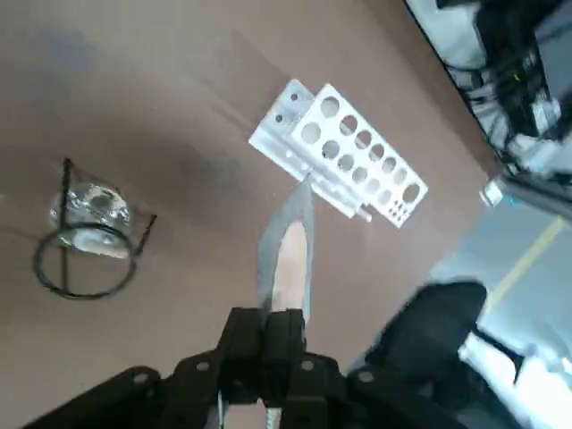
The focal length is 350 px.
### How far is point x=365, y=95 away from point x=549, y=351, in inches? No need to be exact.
The distance is about 160 in.

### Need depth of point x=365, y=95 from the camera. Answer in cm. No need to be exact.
49 cm from the camera.

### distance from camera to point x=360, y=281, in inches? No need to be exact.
Point x=360, y=281 sits about 26 in away.

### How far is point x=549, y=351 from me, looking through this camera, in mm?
3360 mm or so.

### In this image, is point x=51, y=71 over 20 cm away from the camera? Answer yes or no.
yes

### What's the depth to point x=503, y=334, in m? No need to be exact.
Close to 2.84 m.

